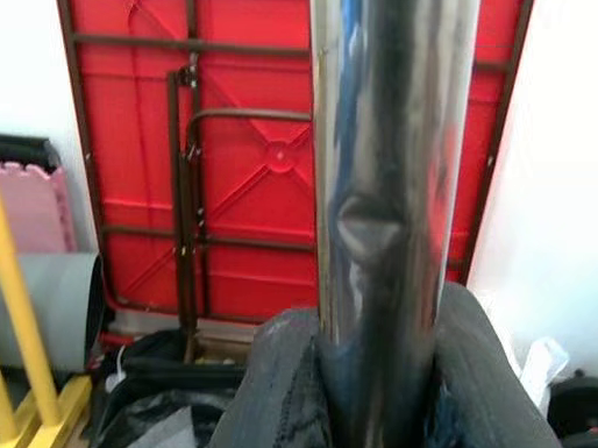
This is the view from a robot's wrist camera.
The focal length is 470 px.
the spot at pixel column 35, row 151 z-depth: 1101 mm
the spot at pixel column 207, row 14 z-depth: 905 mm
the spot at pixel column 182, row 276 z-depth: 1068 mm
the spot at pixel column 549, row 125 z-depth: 975 mm
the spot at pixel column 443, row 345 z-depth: 70 mm
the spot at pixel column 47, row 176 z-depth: 1087 mm
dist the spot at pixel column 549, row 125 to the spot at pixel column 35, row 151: 1141 mm
